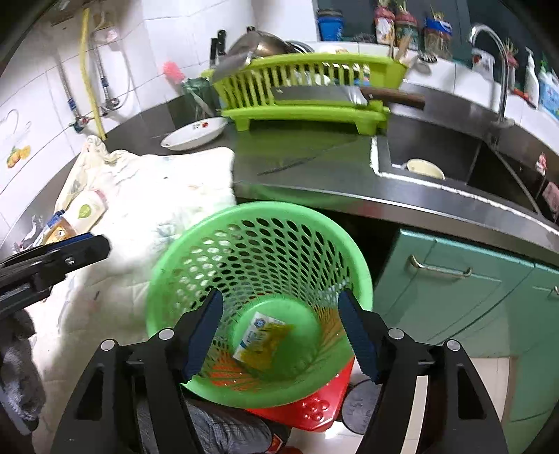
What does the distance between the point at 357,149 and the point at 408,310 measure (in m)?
0.365

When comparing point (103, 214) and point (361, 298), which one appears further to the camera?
point (103, 214)

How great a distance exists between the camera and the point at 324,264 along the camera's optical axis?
1.032ft

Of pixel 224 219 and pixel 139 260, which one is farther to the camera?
pixel 224 219

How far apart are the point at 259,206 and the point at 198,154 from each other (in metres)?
0.184

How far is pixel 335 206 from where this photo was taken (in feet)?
0.938

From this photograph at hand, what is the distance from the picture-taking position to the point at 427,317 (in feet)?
1.314

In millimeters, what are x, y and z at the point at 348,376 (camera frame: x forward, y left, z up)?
(342, -137, -273)

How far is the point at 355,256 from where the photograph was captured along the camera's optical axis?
237 millimetres

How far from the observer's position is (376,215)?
0.270 metres

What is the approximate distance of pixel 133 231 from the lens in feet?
0.859

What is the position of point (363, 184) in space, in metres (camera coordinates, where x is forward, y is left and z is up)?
(0.279, -0.119, 0.074)

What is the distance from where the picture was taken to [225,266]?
365 millimetres

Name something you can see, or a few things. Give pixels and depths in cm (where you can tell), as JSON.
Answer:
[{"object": "yellow snack wrapper", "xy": [269, 346], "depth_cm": 37.0}, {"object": "red stool", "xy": [314, 409], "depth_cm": 30.5}, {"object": "white bottle", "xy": [86, 210]}, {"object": "knife", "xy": [320, 94], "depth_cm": 34.1}, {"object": "sink", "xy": [437, 161], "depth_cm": 54.4}, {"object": "green perforated basket", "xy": [182, 272], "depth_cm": 29.0}]

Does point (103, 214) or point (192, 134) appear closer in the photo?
point (103, 214)

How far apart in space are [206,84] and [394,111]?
616 millimetres

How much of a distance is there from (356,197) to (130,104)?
2.778 feet

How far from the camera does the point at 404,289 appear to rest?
0.358m
